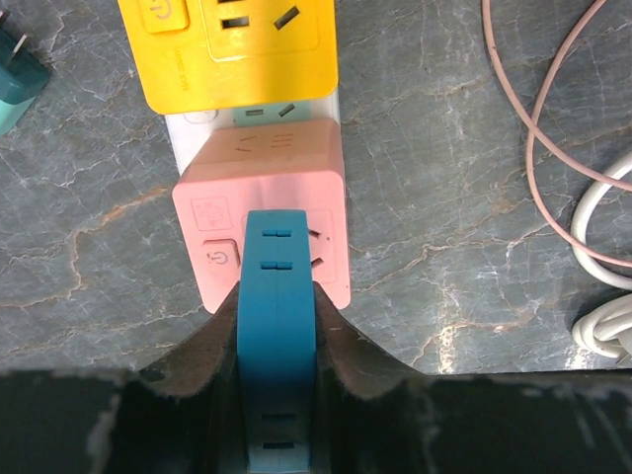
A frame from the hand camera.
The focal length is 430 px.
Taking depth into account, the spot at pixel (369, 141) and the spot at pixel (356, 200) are 0.03 m apart.
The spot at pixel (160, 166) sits 0.23 m from the camera.
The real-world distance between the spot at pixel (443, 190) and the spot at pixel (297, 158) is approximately 0.12 m.
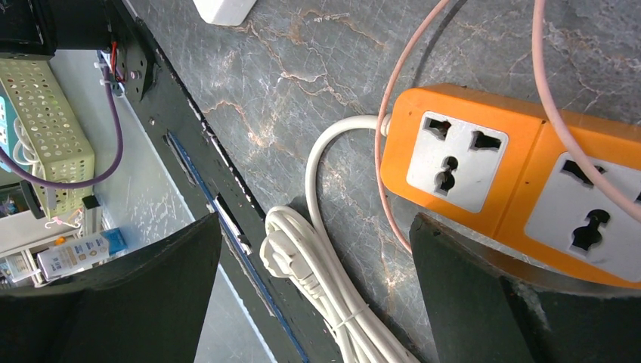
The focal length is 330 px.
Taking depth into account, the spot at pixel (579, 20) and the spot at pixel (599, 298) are 0.11 m apart.
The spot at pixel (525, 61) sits 0.13 m from the camera.
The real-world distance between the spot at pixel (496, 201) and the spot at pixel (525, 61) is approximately 0.06 m.
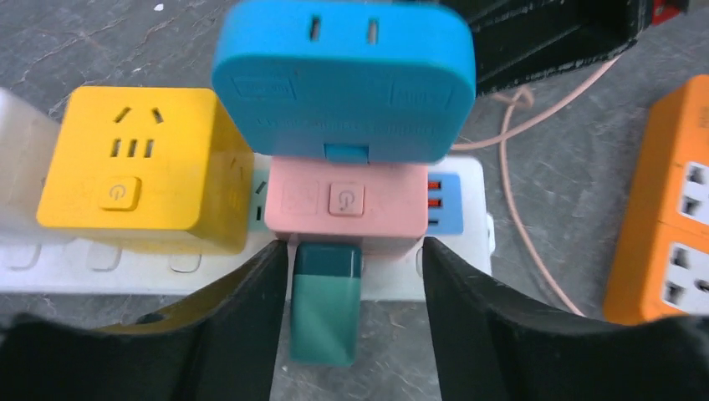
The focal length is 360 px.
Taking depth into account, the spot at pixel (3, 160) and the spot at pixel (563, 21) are 0.21 m apart.
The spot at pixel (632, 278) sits 0.19 m from the camera.
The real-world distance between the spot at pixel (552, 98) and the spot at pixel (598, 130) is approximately 0.04 m.
